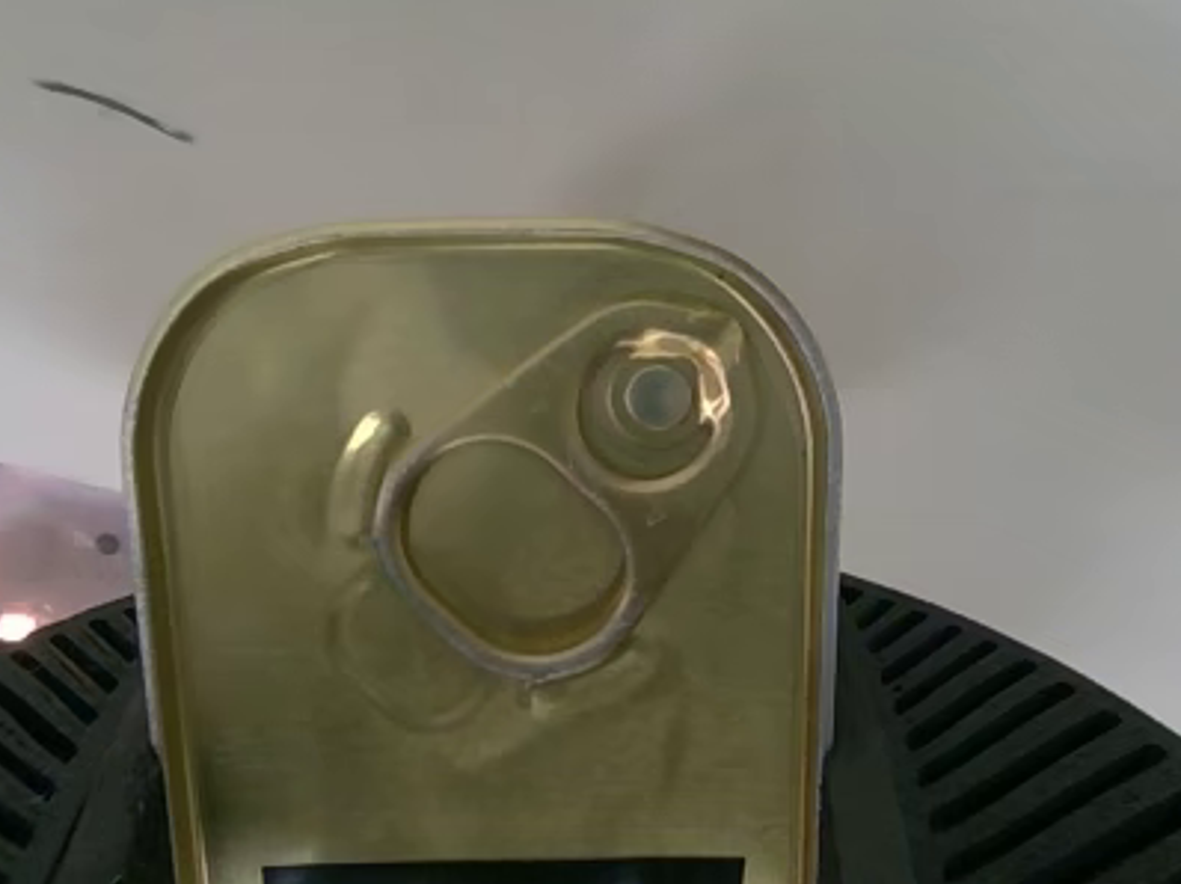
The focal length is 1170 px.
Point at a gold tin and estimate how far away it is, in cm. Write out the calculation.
Position in the image: (488, 485)
Edges: (158, 732), (823, 732)
Span in pixels = 823 − 158 = 665 px
Actual span ≈ 5.2 cm
Distance = focal length × actual span ÷ span in pixels = 1170 × 5.2 ÷ 665 = 9.1 cm
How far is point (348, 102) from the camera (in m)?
0.17
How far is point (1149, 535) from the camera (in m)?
0.18
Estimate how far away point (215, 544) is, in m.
0.09
